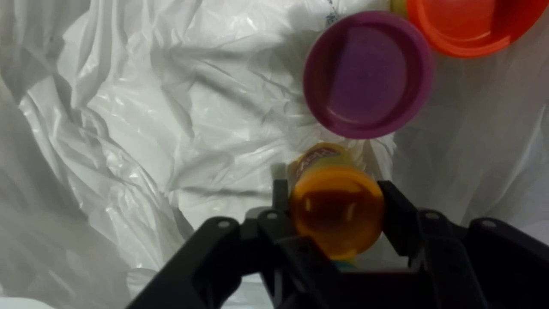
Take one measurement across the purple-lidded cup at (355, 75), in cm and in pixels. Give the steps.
Physical size ~ 5.0 cm
Edges: (303, 75), (432, 75)
Apparent size = 432 - 303 = 129 px
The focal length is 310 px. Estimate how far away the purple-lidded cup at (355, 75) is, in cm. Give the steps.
Distance from the camera = focal length * physical size / apparent size = 310 * 5.0 / 129 = 12.0 cm
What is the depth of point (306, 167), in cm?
17.3
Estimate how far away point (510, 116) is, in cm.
13.3
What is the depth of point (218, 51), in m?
0.17
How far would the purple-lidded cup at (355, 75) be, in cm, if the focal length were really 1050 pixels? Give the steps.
Distance from the camera = focal length * physical size / apparent size = 1050 * 5.0 / 129 = 40.7 cm
